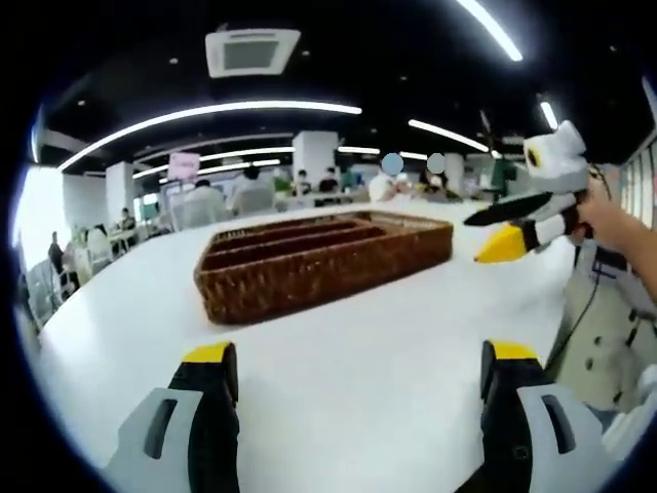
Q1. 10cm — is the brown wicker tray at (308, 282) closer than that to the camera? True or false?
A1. False.

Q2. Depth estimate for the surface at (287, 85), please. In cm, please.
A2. 234.1

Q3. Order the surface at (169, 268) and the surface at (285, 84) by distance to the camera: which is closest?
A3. surface at (169, 268)

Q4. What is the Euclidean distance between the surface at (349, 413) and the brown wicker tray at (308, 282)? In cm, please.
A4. 13.1

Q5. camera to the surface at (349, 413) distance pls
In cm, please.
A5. 9.3

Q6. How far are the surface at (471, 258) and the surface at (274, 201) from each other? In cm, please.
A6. 230.3

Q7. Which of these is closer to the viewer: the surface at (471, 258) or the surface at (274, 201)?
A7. surface at (471, 258)

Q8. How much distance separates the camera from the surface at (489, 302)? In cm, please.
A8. 18.4

